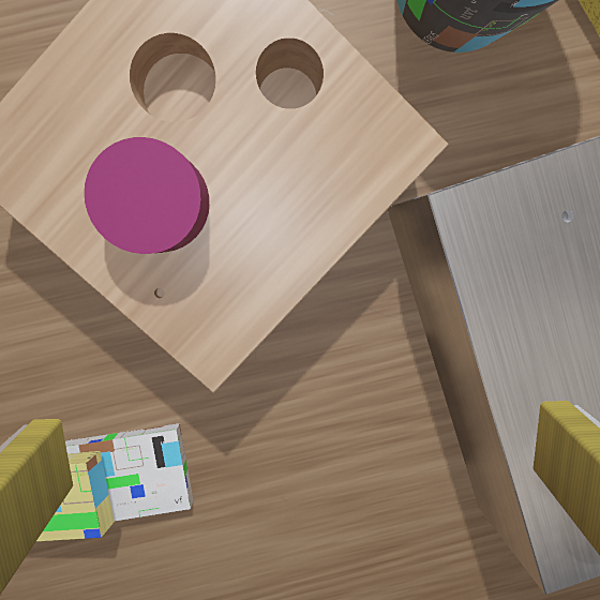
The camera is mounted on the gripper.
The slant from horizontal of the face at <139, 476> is 0°.
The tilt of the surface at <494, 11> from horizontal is 86°.
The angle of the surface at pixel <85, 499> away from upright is 81°.
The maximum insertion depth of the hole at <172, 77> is 1in.
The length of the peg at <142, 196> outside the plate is 1in.
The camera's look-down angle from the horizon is 83°.
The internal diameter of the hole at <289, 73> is 1in.
